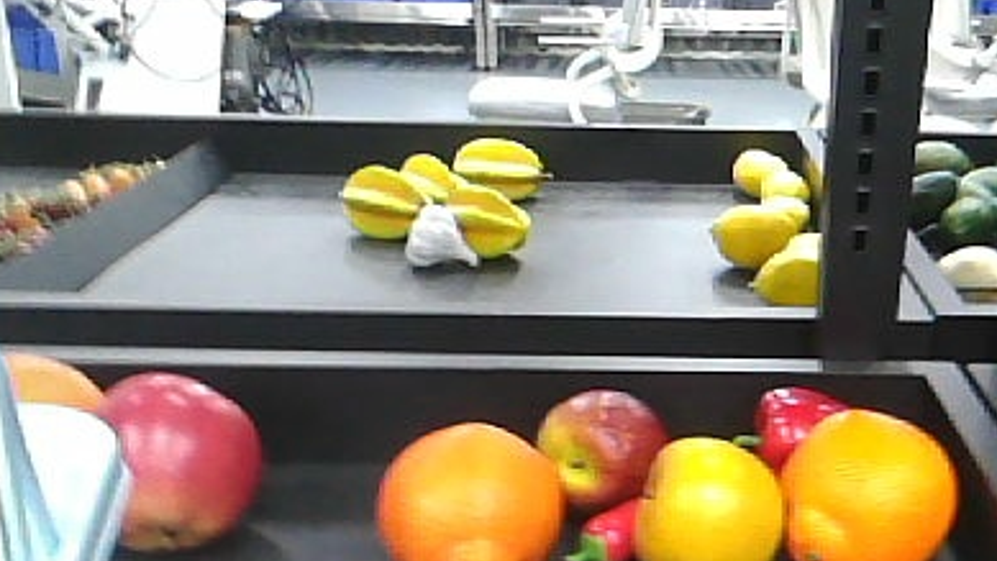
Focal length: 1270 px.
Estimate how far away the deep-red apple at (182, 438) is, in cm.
71.3
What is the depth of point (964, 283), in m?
1.029
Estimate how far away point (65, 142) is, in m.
1.558
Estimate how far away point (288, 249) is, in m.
1.288
